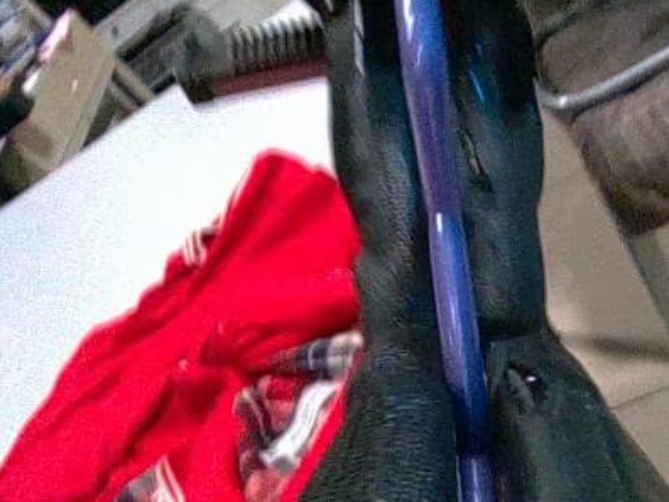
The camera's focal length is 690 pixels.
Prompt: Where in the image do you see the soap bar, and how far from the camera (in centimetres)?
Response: I don't see any soap bar in this image.

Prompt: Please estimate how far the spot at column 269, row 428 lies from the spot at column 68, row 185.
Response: About 61.8 cm.

